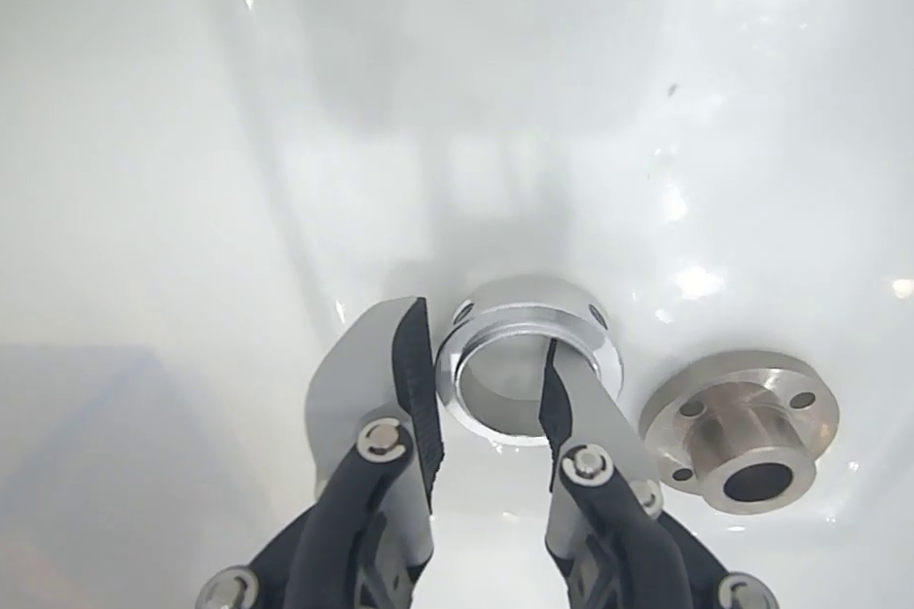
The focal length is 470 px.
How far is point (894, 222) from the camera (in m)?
0.105
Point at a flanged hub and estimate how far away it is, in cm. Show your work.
Location: (743, 422)
Opposite edges: (703, 499), (771, 351)
Size in the image = sqrt((771 - 703)^2 + (499 - 351)^2) = 163 px
Real size ≈ 4.6 cm
Distance = focal length * real size / size in the image = 470 * 4.6 / 163 = 13.3 cm
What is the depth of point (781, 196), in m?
0.104
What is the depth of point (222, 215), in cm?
11.7
